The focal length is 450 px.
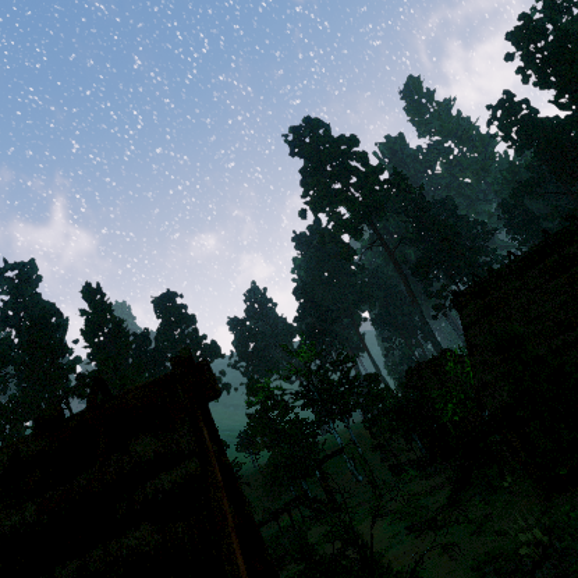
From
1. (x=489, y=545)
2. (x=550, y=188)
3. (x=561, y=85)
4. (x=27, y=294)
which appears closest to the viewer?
(x=489, y=545)

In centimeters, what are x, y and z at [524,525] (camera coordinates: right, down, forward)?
(735, 730, 1567)

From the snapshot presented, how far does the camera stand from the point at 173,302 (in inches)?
3042

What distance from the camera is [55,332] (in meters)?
62.4

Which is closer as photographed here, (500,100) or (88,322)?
(88,322)

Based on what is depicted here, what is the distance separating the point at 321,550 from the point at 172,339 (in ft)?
173

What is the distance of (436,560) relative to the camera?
18.2 m

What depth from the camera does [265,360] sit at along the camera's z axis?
79.2 metres

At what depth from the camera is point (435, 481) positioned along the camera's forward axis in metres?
29.1

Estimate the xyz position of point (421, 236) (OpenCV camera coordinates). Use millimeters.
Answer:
(21599, -9008, 73980)

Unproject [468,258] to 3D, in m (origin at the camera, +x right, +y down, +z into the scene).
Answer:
(28.77, -5.31, 73.46)

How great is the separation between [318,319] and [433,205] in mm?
28918

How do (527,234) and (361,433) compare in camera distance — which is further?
(527,234)

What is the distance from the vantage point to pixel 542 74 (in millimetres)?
63958

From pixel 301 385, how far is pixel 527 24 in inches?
2510

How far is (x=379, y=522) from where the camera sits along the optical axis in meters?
25.7

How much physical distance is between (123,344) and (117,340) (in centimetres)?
188

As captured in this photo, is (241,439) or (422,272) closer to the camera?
(241,439)

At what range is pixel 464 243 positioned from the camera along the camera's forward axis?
7346 centimetres

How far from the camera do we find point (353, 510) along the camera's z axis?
32.6 meters

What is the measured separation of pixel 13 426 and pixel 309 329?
44.3 metres

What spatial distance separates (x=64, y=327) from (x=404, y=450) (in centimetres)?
4751

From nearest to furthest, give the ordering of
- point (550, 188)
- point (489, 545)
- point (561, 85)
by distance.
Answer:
point (489, 545), point (561, 85), point (550, 188)
